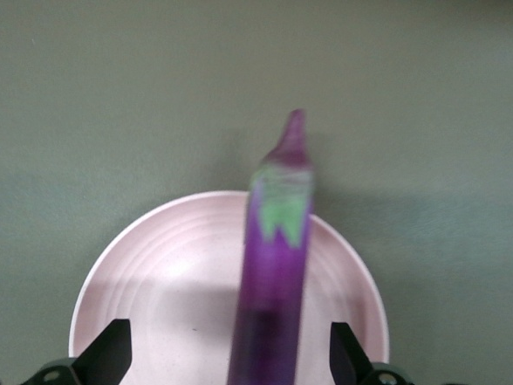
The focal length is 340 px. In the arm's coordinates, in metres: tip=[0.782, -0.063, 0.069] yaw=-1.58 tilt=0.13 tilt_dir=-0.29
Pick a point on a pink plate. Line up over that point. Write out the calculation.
Pink plate: at (167, 275)
Going straight down, the gripper lands at: (232, 327)
Gap right in the picture ≈ -0.044 m
Gap up in the picture ≈ 0.024 m
Picture right, in the arm's axes = (cos(yaw), sin(yaw)) = (cos(-1.58), sin(-1.58)) = (-0.009, -1.000)
Picture up, in the arm's axes = (-sin(yaw), cos(yaw)) = (1.000, -0.009)
Move = gap right × picture right + gap up × picture up = -0.044 × (-0.009, -1.000) + 0.024 × (1.000, -0.009) = (0.024, 0.044) m
Goal = tip + move = (0.782, -0.063) + (0.024, 0.044) = (0.806, -0.019) m
Length of the move = √(0.024² + 0.044²) = 0.050 m
Lined up before moving (within 0.02 m)? 0.050 ≥ 0.02, so no
